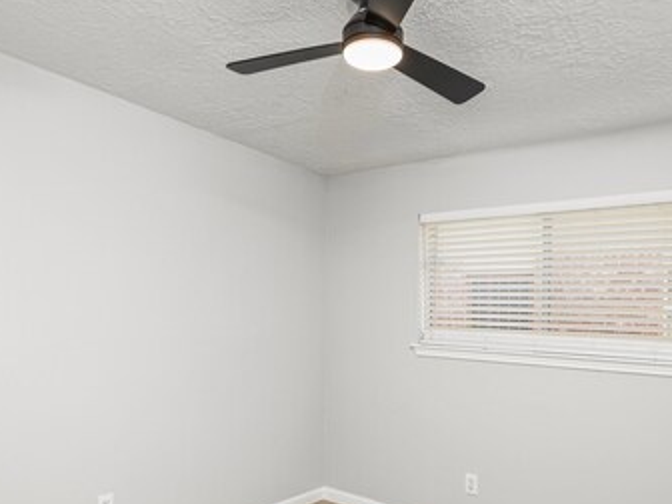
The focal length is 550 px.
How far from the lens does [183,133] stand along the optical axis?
126 inches

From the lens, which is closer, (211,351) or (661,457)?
(661,457)

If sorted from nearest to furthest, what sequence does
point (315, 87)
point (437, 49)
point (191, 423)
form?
point (437, 49) → point (315, 87) → point (191, 423)

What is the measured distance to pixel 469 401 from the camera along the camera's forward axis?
3.22 metres

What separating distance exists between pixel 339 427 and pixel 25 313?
217cm

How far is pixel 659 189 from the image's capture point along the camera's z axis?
2.68 meters

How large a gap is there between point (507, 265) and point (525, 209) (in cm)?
34

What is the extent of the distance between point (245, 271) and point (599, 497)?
94.8 inches

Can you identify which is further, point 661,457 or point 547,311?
point 547,311

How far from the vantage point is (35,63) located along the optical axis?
2.57m

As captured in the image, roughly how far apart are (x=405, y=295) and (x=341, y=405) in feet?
3.12

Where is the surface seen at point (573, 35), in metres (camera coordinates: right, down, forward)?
(0.85, -0.76, 2.01)

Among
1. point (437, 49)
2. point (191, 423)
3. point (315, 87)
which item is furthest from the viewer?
point (191, 423)

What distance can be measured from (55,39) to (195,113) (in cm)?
79

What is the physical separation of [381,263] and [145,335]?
1.60 metres

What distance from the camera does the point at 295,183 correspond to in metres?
3.89

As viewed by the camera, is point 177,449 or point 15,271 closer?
point 15,271

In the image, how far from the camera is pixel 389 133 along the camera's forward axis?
3.10m

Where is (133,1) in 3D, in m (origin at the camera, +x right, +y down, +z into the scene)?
(-0.67, -0.83, 2.00)

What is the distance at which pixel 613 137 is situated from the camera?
2861mm

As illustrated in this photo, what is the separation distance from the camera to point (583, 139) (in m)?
2.97

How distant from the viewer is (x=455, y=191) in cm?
345

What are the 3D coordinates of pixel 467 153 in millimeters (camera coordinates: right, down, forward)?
(813, -590, 3400)
